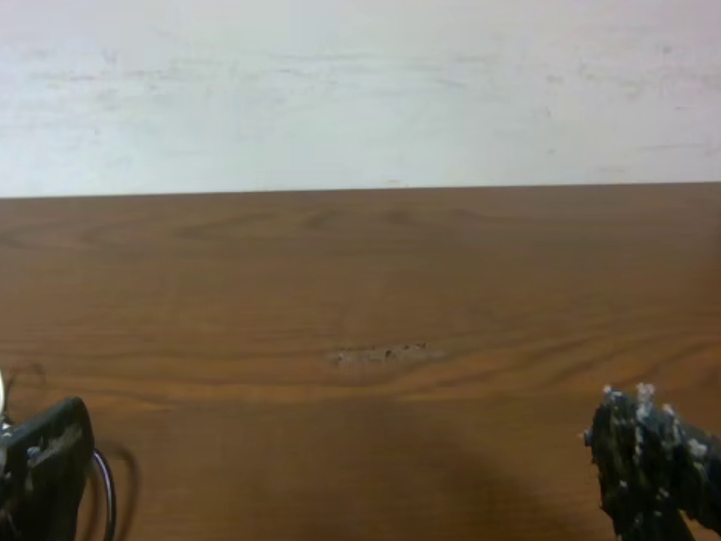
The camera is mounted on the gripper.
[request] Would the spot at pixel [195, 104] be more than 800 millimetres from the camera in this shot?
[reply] No
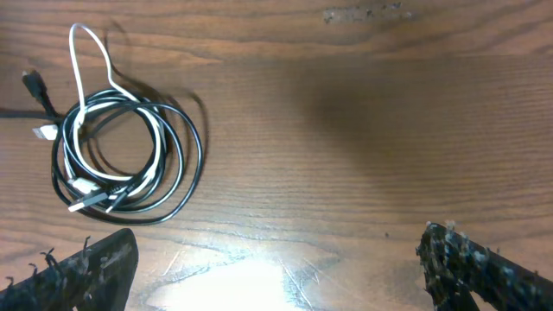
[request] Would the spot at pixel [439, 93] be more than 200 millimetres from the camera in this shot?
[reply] Yes
